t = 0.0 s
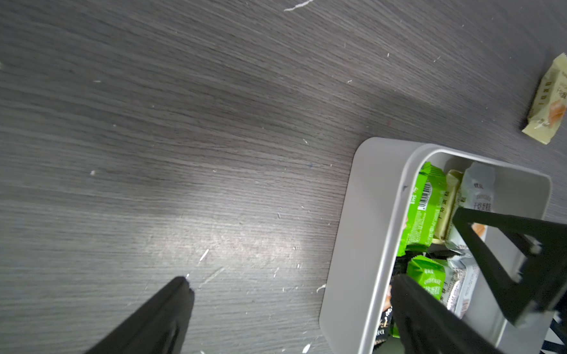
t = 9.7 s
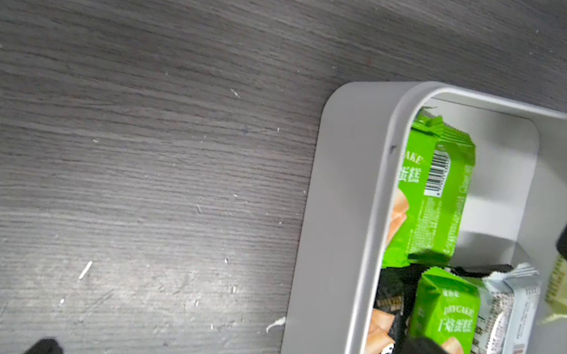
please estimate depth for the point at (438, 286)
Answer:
about 0.226 m
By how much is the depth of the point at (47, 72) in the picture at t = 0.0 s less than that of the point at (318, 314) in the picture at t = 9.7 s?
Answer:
0.082 m
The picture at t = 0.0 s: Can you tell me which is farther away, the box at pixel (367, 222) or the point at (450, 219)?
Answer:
the point at (450, 219)
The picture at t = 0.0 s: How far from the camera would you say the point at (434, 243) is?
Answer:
about 0.226 m
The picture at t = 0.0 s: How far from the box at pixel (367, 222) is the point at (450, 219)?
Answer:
about 0.110 m
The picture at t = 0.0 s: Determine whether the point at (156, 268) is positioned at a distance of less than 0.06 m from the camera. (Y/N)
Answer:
N
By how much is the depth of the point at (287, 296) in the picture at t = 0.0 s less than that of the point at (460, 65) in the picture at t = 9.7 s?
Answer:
0.059 m
